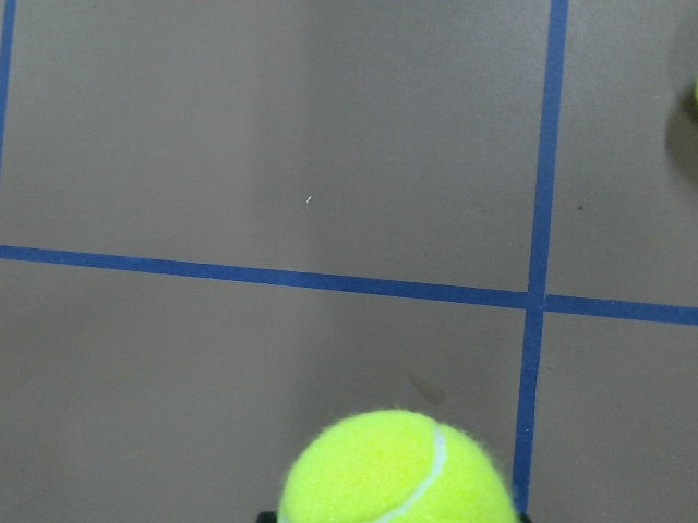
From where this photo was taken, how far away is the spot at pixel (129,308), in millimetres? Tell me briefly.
Close to 354 mm.
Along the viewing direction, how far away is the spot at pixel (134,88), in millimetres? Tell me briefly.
Around 360 mm.
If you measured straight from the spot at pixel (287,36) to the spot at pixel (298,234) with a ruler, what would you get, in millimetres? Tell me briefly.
About 134 mm, straight-line.
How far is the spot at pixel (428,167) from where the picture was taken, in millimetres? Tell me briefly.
About 315 mm.
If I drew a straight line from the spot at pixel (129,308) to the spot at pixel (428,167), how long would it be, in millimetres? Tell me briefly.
Roughly 227 mm in a straight line.
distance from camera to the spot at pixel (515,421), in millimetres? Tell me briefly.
299 mm, roughly.
